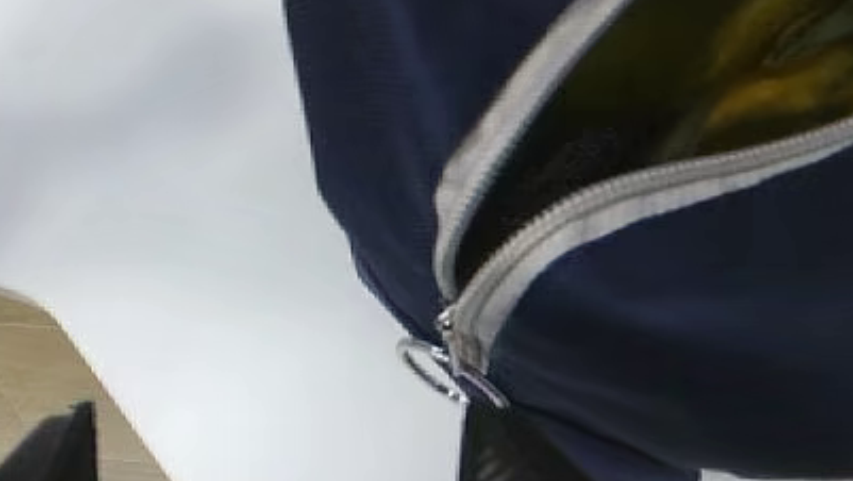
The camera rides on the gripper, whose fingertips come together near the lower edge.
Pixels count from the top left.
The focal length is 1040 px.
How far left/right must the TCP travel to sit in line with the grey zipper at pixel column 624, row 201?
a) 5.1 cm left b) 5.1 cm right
b

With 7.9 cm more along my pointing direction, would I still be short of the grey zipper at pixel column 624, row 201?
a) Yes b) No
b

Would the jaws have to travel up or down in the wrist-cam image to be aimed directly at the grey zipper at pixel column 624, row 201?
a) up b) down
a

